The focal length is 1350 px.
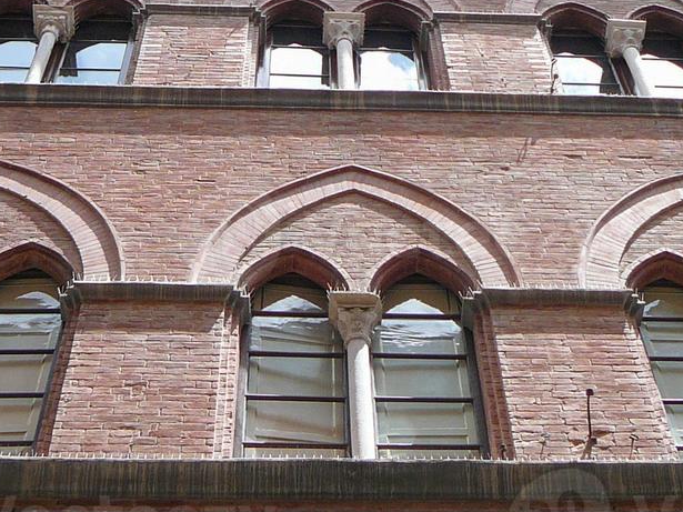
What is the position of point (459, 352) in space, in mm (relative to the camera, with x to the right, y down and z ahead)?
(682, 559, 7801)

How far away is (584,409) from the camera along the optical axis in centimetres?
716

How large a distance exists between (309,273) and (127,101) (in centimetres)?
209

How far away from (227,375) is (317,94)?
110 inches

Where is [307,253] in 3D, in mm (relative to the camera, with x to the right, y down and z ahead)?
(-205, -14, 8193)

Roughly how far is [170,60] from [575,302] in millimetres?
3920

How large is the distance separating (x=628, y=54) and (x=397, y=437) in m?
4.66

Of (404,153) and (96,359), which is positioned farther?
(404,153)

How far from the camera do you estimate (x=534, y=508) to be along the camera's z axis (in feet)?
21.3

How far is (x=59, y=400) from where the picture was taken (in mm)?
7166

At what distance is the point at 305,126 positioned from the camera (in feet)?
30.4

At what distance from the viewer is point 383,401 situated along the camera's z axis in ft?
24.6

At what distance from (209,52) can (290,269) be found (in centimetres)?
267

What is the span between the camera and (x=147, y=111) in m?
9.35

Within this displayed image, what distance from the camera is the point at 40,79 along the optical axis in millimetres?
10003

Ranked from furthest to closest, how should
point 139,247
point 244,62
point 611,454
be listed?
point 244,62
point 139,247
point 611,454

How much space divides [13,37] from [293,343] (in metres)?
4.40

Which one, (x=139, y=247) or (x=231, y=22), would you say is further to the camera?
(x=231, y=22)

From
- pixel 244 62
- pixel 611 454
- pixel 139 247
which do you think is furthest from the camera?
pixel 244 62

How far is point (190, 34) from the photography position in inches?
412

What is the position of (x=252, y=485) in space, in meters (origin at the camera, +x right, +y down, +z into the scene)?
(-0.42, 1.09, 6.48)

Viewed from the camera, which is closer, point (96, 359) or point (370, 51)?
point (96, 359)

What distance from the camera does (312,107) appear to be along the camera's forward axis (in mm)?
9446
